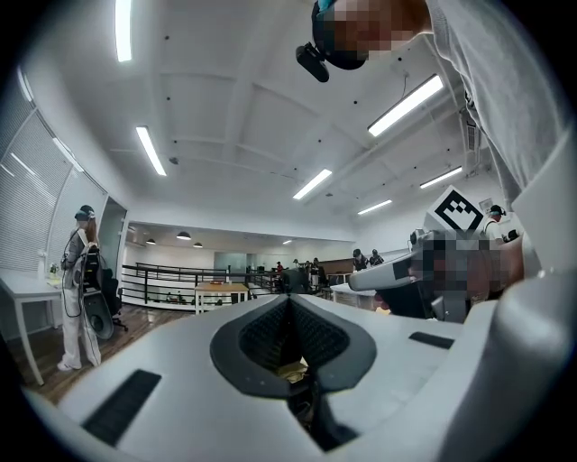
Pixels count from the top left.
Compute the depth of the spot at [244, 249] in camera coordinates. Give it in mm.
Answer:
approx. 6416 mm
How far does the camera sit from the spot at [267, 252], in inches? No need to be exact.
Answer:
approx. 253 in
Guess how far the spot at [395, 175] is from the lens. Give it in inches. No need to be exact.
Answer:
approx. 137 in
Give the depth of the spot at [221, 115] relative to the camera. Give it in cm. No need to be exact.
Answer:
approx. 212 cm
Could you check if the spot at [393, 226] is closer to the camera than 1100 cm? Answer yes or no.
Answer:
yes
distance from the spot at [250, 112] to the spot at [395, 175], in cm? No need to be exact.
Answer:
approx. 439 cm
